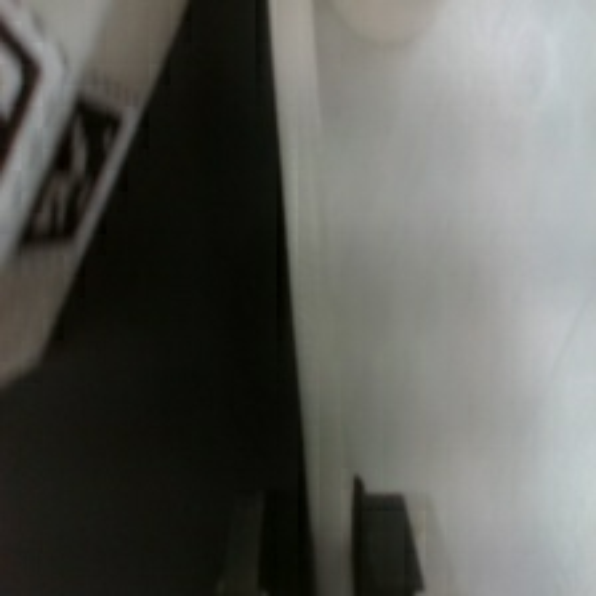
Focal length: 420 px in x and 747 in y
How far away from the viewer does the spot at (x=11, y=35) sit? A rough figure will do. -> 3 in.
